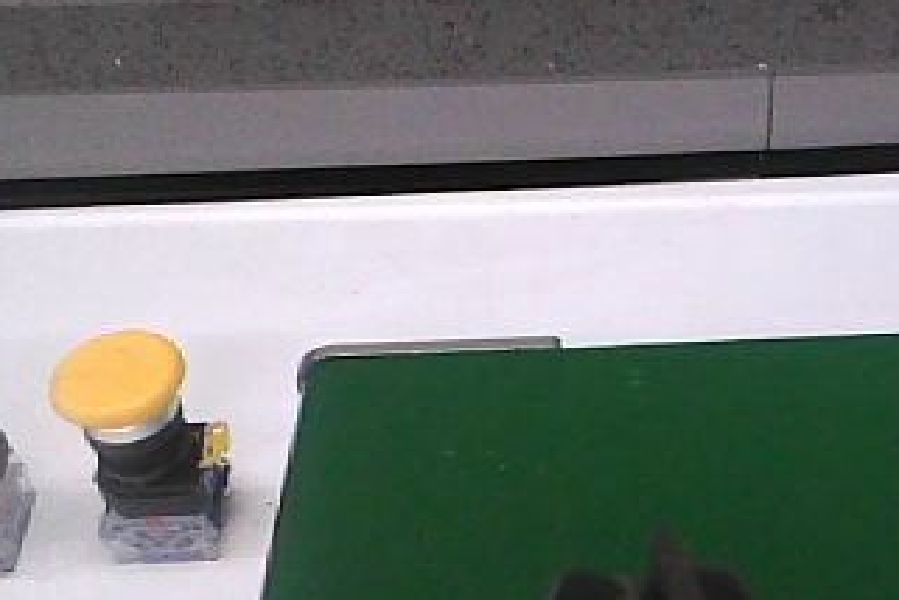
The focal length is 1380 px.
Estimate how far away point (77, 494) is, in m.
0.469
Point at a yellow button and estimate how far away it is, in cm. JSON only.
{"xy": [119, 379], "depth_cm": 40.4}
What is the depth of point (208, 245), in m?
0.562
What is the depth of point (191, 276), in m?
0.550
